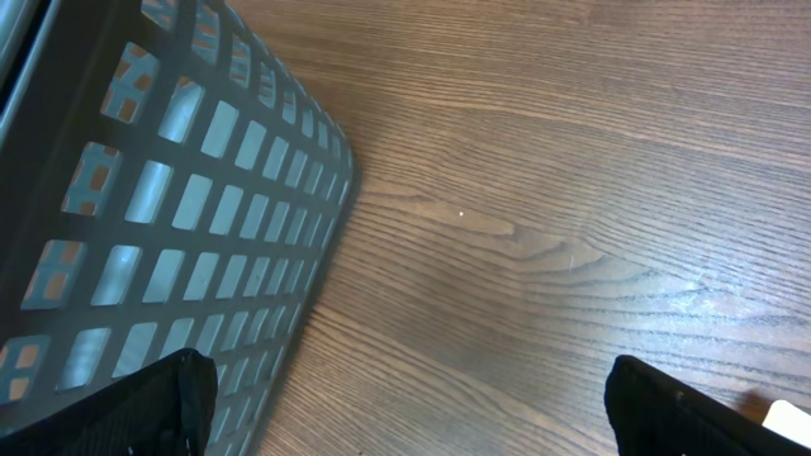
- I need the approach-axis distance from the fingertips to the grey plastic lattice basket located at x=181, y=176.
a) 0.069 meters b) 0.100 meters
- b
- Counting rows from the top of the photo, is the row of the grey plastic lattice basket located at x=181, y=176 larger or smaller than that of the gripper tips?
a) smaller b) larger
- a
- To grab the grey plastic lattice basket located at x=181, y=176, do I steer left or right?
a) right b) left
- b
